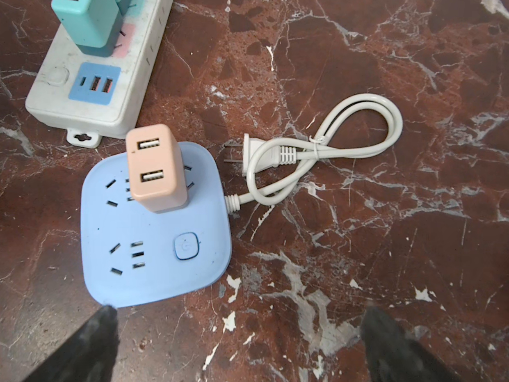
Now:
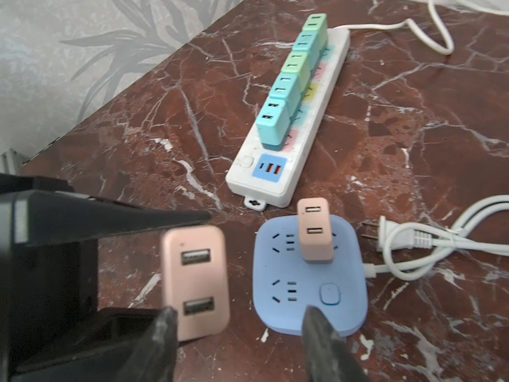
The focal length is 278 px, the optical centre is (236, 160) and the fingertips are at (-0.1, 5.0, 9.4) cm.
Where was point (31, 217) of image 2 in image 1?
out of view
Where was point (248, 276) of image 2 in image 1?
[79, 244]
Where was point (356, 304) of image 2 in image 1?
[218, 250]
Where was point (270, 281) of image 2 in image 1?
[106, 248]
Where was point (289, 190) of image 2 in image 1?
[129, 114]
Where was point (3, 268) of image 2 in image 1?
out of view
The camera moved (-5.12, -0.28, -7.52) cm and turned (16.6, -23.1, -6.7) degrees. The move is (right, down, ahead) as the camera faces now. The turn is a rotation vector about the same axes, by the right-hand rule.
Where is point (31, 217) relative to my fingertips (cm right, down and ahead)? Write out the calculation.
In image 1: out of view, so can't triangulate
Estimated depth ≈ 10.9 cm
Right of the camera = (x - centre x) × depth / focal length = (31 - 236) × 10.9 / 278 = -8.0 cm
Down from the camera = (y - centre y) × depth / focal length = (217 - 160) × 10.9 / 278 = 2.2 cm
Offset = (right, down, depth) - fingertips = (-8.0, 2.2, 10.9) - (-0.1, 5.0, 9.4) = (-7.9, -2.8, 1.5) cm
Between the fingers? no
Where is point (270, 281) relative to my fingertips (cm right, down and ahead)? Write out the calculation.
In image 1: (106, 248)
Lens distortion: small
With the camera's turn undone = (106, 248) rotated by (-16.6, 23.1, 6.7) degrees = (205, 322)
Shift in x = 205 - 270 = -65 px
Pixels from centre = 205 - 236 = -31 px
Depth = (focal length × move right - pixels from centre × move ahead) / shift = (278 × (-5.12) - (-31) × (-7.52)) / (-65) = (-1423.36 - 233.12) / (-65) = -1656.48 / (-65) = 25.5 cm
Right of the camera ≈ 3.1 cm
Down from the camera ≈ 10.3 cm
Offset = (right, down, depth) - fingertips = (3.1, 10.3, 25.5) - (-0.1, 5.0, 9.4) = (3.2, 5.3, 16.1) cm
Between the fingers? no
